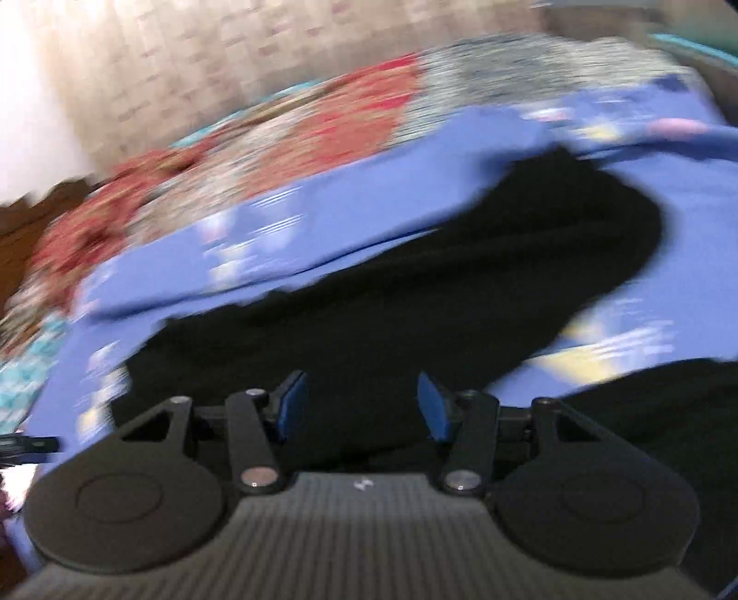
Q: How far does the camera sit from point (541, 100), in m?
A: 0.393m
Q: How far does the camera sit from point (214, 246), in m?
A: 0.532m
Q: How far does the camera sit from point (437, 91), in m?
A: 0.528m
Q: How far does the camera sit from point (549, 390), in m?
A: 0.181m
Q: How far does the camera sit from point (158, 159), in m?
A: 1.008m
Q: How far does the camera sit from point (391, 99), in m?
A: 0.541m
